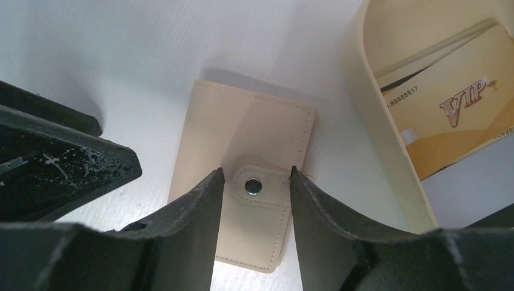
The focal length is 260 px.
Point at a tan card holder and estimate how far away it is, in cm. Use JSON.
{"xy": [242, 130], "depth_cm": 15.5}
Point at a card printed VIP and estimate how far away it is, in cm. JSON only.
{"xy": [461, 116], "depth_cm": 14.8}
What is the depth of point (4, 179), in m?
0.081
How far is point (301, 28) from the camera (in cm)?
16.0
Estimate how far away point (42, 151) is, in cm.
8.5
